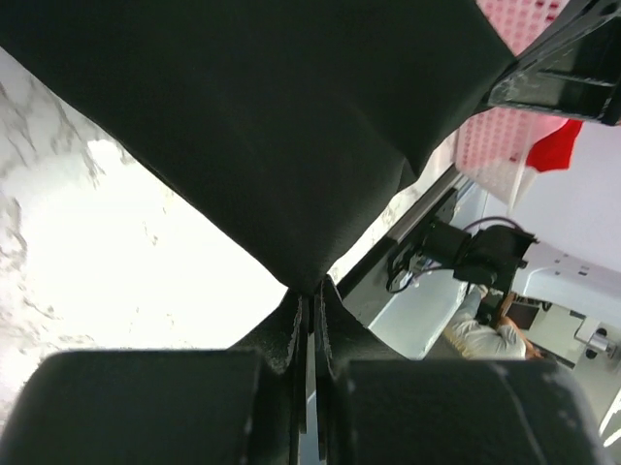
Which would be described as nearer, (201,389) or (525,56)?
(201,389)

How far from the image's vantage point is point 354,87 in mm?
182

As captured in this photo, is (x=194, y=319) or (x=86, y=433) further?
(x=194, y=319)

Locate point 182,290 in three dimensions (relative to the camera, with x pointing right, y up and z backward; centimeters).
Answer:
(-9.1, -3.8, -25.9)

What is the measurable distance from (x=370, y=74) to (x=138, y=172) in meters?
0.130

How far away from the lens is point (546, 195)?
750mm

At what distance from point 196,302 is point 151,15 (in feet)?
0.612

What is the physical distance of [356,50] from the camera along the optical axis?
0.610 ft

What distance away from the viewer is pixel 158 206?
0.218 m

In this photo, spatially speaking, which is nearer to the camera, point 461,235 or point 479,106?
point 479,106

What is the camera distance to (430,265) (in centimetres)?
61.4

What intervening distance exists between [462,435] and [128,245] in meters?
0.218

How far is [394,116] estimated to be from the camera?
0.616 feet

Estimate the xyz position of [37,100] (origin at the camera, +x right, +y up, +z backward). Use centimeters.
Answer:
(-11.4, 5.5, -15.4)

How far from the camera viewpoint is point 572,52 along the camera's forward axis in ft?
0.773

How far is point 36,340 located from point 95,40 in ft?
0.496

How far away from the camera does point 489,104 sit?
0.242 metres

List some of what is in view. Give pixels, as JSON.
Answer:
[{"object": "black cloth", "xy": [261, 126]}]
